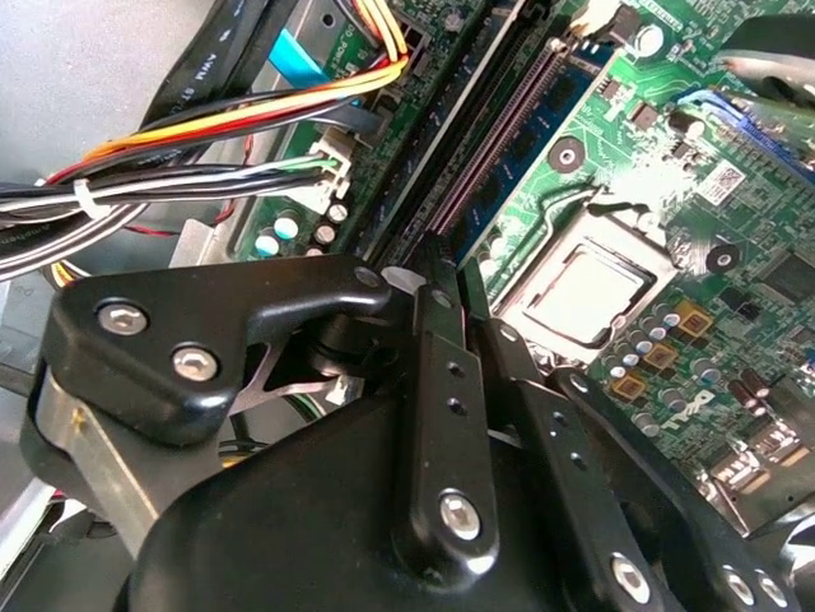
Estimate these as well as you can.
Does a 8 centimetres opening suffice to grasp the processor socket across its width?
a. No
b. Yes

b

